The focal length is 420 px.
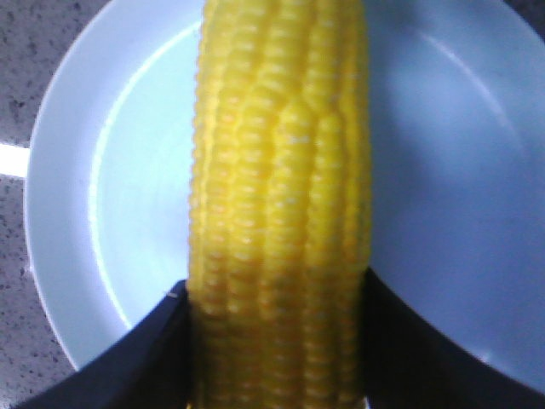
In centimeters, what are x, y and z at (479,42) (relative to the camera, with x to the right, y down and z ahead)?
(5.7, -4.1, 11.4)

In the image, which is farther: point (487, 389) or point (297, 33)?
point (297, 33)

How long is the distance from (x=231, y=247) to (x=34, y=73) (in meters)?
0.131

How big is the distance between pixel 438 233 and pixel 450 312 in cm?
2.6

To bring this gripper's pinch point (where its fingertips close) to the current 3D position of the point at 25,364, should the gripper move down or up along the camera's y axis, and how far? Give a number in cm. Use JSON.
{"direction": "down", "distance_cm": 4.6}

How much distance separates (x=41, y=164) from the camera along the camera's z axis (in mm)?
152

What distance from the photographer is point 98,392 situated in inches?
2.55

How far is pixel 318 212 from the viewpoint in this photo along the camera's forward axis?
0.291 feet

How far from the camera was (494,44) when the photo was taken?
0.112 meters

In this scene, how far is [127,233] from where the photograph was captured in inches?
6.47

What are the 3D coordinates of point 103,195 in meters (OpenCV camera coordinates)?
(-0.064, 0.000, 0.162)

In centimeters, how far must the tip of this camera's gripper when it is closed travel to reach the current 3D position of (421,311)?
5.1

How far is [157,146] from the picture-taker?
0.155 meters

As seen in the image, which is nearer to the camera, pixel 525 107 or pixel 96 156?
pixel 525 107

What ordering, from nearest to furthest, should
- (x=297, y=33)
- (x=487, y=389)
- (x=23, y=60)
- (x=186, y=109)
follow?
(x=487, y=389) < (x=297, y=33) < (x=186, y=109) < (x=23, y=60)

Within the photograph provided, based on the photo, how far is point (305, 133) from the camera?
0.288 ft

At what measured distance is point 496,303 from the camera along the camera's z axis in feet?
0.434

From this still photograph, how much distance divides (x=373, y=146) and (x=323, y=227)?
2.15 inches

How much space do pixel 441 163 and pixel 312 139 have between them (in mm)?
61

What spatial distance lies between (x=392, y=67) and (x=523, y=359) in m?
0.100

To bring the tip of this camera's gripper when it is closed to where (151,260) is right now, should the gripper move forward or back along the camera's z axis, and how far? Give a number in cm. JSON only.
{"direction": "forward", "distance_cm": 4.7}

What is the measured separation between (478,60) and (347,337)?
0.085 m

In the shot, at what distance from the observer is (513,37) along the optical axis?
0.352 feet

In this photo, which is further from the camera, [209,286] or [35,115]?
[35,115]

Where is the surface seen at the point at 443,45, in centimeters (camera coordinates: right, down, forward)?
(5.0, -4.3, 12.2)

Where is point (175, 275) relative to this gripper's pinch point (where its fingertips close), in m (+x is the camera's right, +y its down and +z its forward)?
(-0.039, -0.001, 0.045)

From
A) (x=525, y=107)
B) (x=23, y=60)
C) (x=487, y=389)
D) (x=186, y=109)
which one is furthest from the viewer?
(x=23, y=60)
